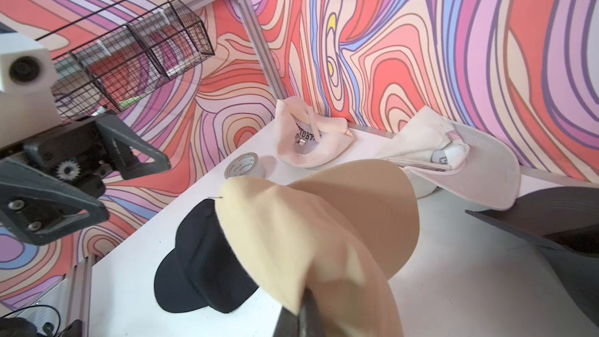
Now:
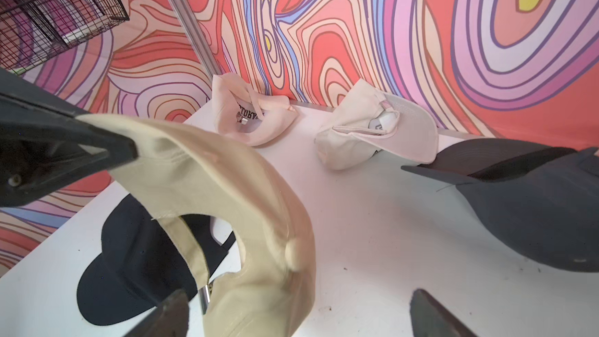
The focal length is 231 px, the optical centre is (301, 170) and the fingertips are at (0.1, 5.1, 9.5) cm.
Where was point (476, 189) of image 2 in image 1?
[563, 259]
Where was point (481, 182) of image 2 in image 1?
[571, 252]
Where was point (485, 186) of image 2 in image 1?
[576, 258]
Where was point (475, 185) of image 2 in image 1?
[562, 253]
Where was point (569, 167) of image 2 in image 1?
out of view
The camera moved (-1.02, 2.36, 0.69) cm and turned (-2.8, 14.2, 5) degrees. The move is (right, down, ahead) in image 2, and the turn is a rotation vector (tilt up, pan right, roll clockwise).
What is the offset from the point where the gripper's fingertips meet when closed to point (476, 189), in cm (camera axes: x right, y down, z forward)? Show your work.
In image 1: (563, 259)
Lens distortion: small, but non-square pixels can throw off triangulation
Depth ≈ 23.8 cm
Right of the camera ≈ 18.1 cm
Down from the camera ≈ 1.8 cm
Offset = (right, down, depth) − fingertips = (18.1, 1.8, 23.8) − (0.1, 5.1, 9.5) = (18.0, -3.3, 14.3) cm
Would closing now pinch that exact spot? no
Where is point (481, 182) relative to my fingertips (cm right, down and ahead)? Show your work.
In image 1: (571, 252)
Lens distortion: small, but non-square pixels can throw off triangulation
Depth ≈ 22.8 cm
Right of the camera = (x − centre x) × depth ÷ focal length = (481 − 301) × 22.8 ÷ 231 = 17.8 cm
Down from the camera = (y − centre y) × depth ÷ focal length = (182 − 170) × 22.8 ÷ 231 = 1.2 cm
Offset = (right, down, depth) − fingertips = (17.8, 1.2, 22.8) − (0.1, 5.1, 9.5) = (17.7, -3.9, 13.3) cm
Would closing now pinch that exact spot? no
